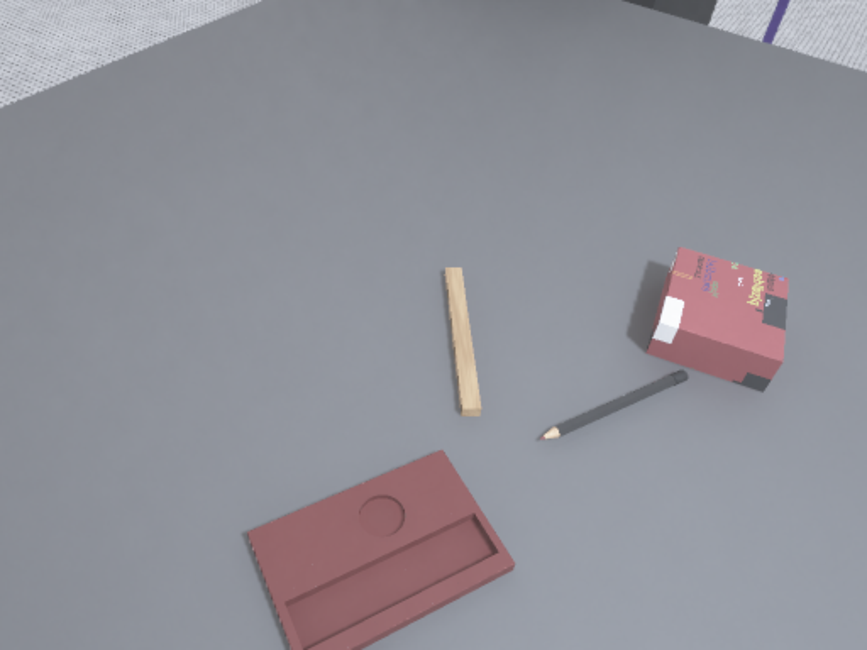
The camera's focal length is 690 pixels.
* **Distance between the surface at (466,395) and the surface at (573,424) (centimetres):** 7.6
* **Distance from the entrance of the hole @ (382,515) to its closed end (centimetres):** 0.4
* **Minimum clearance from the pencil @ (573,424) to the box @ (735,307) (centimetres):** 1.1
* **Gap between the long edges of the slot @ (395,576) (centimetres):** 2.9
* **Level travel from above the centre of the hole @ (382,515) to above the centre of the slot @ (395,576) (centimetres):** 3.9
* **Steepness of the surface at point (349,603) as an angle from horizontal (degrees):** 0
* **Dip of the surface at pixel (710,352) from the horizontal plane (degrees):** 90
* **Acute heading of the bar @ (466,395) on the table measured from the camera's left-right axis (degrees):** 86
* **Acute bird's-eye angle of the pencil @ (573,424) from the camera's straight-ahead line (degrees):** 57
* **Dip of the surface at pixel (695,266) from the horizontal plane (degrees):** 0
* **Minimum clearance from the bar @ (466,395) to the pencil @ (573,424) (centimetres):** 4.4
